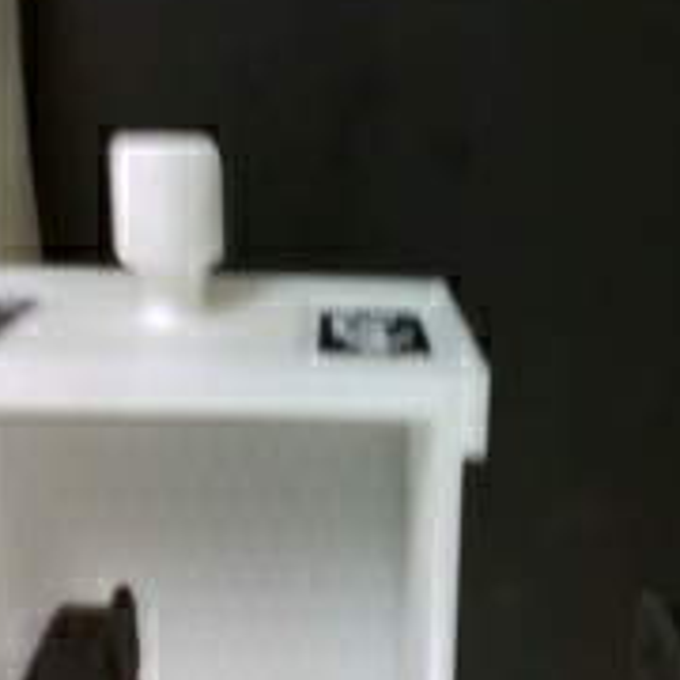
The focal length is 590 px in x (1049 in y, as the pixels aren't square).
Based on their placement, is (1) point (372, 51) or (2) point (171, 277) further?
(1) point (372, 51)

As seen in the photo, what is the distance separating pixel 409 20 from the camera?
0.169 meters

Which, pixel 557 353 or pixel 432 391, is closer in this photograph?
pixel 432 391

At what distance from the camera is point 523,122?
17.3 cm

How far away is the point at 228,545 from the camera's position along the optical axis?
0.143 m

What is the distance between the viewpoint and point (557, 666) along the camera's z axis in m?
0.203

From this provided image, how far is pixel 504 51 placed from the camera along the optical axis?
0.557ft

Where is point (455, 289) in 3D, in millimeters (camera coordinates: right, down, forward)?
(35, -9, 181)

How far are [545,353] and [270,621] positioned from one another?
0.097 metres

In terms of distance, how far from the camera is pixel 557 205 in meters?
0.177

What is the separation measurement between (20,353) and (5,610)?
67 mm

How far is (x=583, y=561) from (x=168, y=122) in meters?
0.153

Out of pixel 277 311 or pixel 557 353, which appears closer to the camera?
pixel 277 311

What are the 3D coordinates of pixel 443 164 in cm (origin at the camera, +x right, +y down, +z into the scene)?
(3.1, -2.9, 17.5)

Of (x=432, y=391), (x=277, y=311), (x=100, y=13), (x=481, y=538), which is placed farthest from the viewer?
(x=481, y=538)

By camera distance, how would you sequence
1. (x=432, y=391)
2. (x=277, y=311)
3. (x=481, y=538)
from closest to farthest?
(x=432, y=391)
(x=277, y=311)
(x=481, y=538)

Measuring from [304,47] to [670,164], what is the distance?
0.358 feet

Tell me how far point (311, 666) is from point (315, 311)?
2.29 inches

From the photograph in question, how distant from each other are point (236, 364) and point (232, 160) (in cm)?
8.6

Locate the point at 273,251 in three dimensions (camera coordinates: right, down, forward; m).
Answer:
(-0.020, -0.015, 0.180)

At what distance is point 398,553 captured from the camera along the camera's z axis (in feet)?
0.469

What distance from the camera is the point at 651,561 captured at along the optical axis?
0.197m

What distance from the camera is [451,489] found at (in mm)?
97
